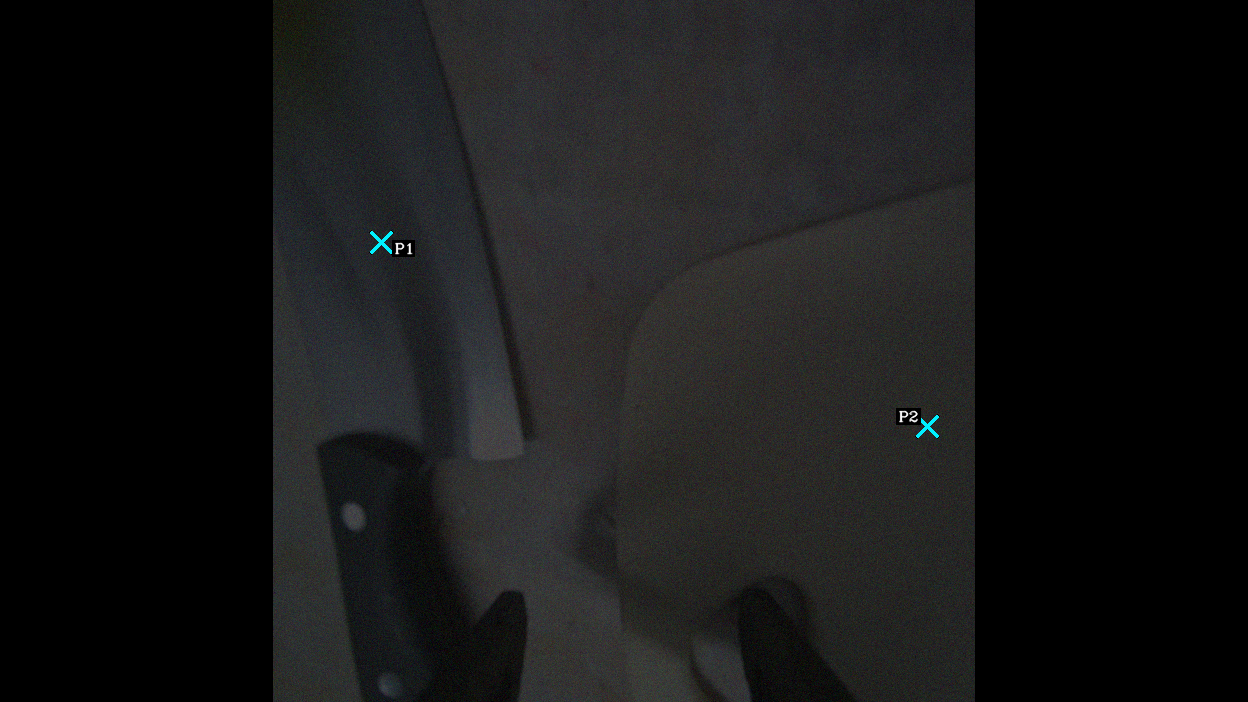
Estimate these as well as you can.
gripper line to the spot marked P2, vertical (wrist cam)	up: 4 cm
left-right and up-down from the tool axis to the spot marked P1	left: 7 cm and up: 7 cm
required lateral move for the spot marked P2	right
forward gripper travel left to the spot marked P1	5 cm
